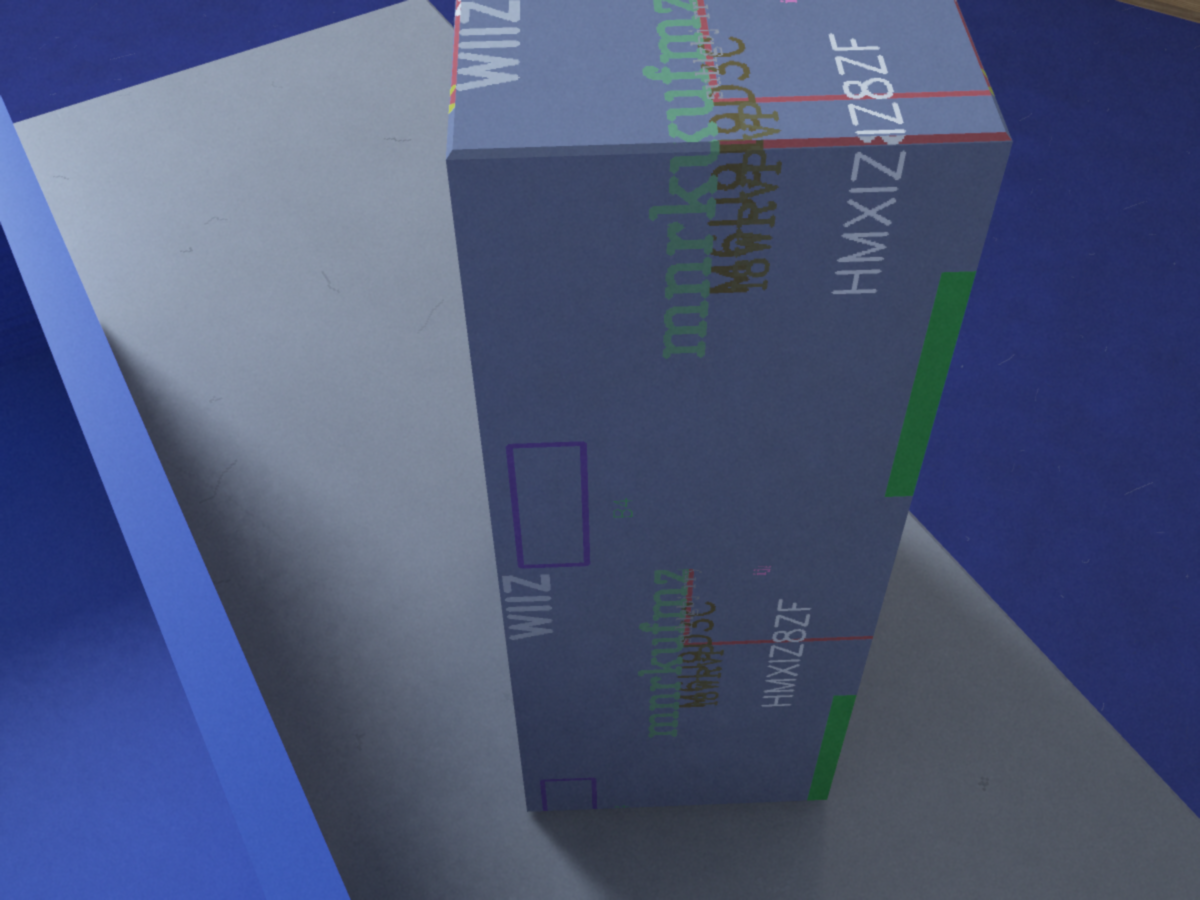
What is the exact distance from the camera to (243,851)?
0.876 ft

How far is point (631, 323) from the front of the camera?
0.17 m

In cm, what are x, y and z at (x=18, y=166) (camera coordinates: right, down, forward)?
(-13.4, -6.5, 29.9)

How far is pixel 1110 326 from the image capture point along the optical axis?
4.583 ft

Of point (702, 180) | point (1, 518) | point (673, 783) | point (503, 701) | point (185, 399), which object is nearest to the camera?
point (702, 180)

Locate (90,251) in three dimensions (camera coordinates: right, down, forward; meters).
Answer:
(-0.155, -0.060, 0.393)

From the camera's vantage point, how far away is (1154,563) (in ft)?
3.93

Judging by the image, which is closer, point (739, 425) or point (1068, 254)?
point (739, 425)

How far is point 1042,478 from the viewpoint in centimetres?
126.3

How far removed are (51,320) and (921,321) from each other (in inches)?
7.20

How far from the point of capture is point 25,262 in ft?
0.91

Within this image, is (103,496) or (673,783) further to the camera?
(103,496)

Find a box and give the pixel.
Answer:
(707, 363)

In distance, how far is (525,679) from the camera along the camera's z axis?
9.16 inches

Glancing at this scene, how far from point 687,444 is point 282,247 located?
0.24 metres

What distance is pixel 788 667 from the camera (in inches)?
9.17

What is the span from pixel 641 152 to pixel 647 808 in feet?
0.56

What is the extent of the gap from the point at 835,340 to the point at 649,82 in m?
0.04
